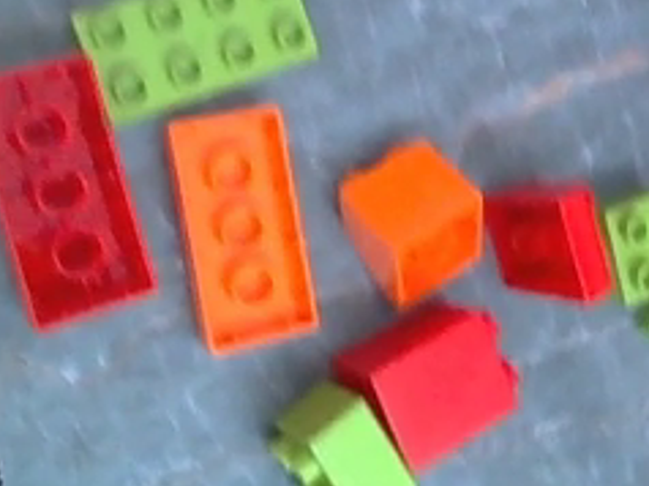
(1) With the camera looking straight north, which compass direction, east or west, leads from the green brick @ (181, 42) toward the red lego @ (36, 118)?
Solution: west
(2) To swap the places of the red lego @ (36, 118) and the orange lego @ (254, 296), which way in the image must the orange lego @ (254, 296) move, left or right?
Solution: left
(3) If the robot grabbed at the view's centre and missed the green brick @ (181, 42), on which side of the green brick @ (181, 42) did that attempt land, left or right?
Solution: right
